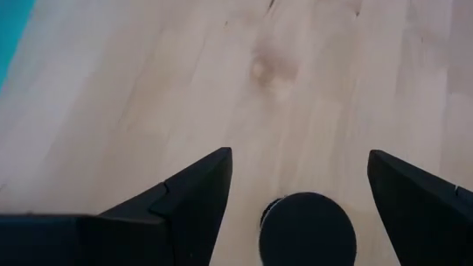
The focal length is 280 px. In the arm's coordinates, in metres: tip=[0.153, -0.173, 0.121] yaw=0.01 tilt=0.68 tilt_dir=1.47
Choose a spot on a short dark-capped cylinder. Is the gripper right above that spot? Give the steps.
Short dark-capped cylinder: pixel (305, 228)
Where the gripper would land: (272, 186)
Offset right in the picture ~ 0.008 m
Offset up in the picture ~ -0.026 m
Picture right, in the arm's axes = (cos(yaw), sin(yaw)) = (cos(0.01), sin(0.01)) = (1.000, 0.010)
Picture up, in the arm's axes = (-sin(yaw), cos(yaw)) = (-0.010, 1.000)
Move = offset right * picture right + offset up * picture up = 0.008 * (1.000, 0.010) + (-0.026) * (-0.010, 1.000) = (0.008, -0.026) m
New position = tip + move = (0.153, -0.173) + (0.008, -0.026) = (0.161, -0.199) m
Distance to move = sqrt(0.008**2 + (-0.026)**2) = 0.027 m
Lined up (within 0.02 m)? 0.027 >= 0.02, so no
